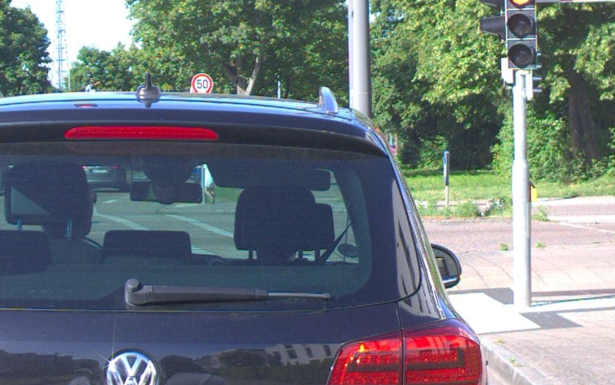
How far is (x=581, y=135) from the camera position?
5641 centimetres

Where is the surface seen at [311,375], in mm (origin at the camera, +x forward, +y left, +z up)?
(4687, -8, -397)

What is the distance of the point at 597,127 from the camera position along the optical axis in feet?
171

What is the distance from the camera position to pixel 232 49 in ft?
225

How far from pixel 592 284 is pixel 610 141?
100 ft

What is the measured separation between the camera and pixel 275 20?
6858 centimetres

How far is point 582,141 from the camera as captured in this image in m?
56.4

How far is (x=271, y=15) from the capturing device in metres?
68.7

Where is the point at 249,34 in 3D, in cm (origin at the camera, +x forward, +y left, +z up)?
(6699, 181, 495)

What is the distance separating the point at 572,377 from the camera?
1343 centimetres

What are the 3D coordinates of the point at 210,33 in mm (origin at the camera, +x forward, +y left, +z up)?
(68190, 3110, 5043)

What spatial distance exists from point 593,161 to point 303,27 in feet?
59.2

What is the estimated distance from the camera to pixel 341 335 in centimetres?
471

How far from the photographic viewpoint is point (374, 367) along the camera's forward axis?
186 inches
